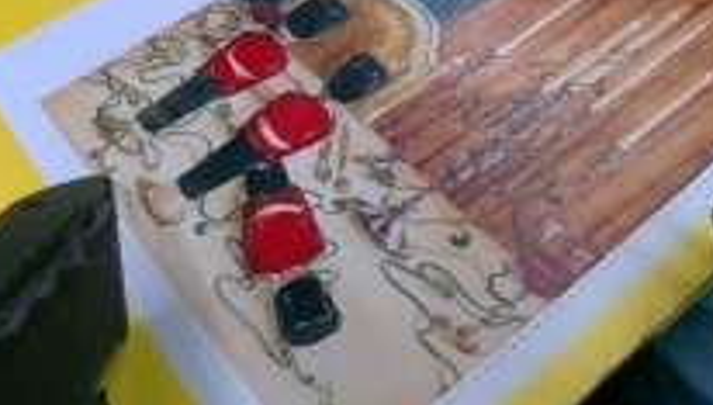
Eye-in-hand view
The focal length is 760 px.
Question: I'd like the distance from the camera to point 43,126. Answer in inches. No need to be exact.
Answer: 5

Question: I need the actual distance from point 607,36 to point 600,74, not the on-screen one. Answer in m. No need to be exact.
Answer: 0.01

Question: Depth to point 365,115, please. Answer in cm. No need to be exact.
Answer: 13

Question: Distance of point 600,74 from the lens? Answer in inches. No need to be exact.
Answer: 5

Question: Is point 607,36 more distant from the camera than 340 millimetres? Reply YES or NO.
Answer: NO

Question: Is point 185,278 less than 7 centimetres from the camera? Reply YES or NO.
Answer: NO

